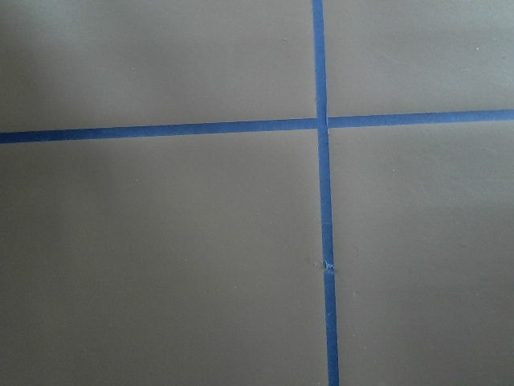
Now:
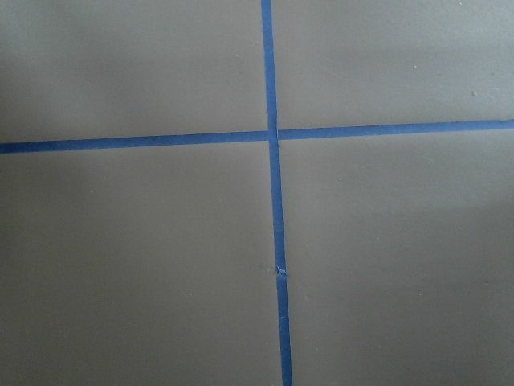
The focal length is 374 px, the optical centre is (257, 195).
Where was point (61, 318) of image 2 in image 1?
[105, 306]
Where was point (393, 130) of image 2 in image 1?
[452, 118]
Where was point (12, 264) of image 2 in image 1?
[58, 252]
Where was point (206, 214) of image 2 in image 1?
[251, 204]
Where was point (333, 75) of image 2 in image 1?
[388, 59]
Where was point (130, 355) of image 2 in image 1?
[173, 347]
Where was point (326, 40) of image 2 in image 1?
[380, 21]
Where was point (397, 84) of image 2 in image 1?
[457, 68]
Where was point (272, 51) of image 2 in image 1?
[323, 33]
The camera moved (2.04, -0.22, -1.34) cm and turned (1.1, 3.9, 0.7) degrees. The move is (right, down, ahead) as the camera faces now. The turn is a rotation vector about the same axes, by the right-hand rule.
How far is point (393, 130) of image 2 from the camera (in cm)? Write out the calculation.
Match in image 1: (452, 118)
Lens distortion: small
Corrected for the turn = (452, 118) rotated by (-1.1, -3.9, -0.7) degrees = (419, 126)
Disparity in x = 419 - 393 = 26 px
Pixels from centre = 419 - 257 = 162 px
Depth = (focal length * move right - pixels from centre * move ahead) / disparity = (374 * 2.04 - 162 * (-1.34)) / 26 = (762.96 - (-217.08)) / 26 = 980.04 / 26 = 37.7 cm
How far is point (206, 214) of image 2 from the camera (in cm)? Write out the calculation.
Match in image 1: (251, 204)
Lens distortion: small
Corrected for the turn = (251, 204) rotated by (-1.1, -3.9, -0.7) degrees = (226, 211)
Disparity in x = 226 - 206 = 20 px
Pixels from centre = 226 - 257 = -31 px
Depth = (focal length * move right - pixels from centre * move ahead) / disparity = (374 * 2.04 - (-31) * (-1.34)) / 20 = (762.96 - 41.54) / 20 = 721.42 / 20 = 36.1 cm
